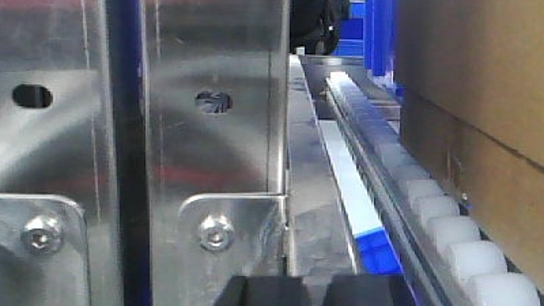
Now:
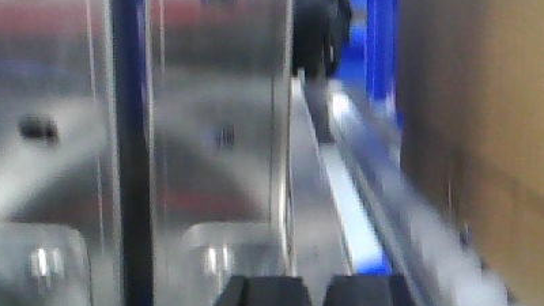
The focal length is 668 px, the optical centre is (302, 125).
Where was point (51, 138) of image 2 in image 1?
[44, 105]
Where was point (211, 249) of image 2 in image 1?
[209, 218]
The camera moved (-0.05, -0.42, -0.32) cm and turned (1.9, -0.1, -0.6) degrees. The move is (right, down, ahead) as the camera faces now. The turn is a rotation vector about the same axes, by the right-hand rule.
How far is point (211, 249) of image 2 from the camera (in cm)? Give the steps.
Same point in image 1: (209, 218)
Lens distortion: small
Without the rotation = (209, 218) rotated by (-1.9, 0.1, 0.6) degrees = (209, 240)
Shift in y = 240 - 249 = -9 px, too small to triangulate
Depth by eye ≈ 24.3 cm
